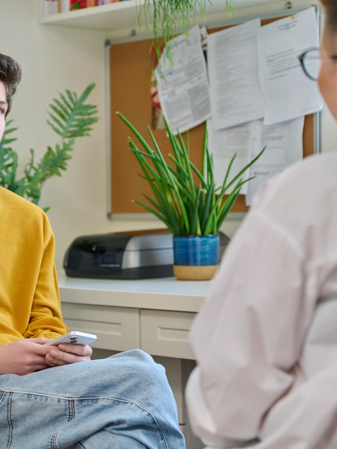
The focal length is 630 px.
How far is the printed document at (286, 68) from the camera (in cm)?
205.5
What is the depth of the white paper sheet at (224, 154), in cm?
219.5
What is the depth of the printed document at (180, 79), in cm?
227.7
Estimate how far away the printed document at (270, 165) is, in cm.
210.4
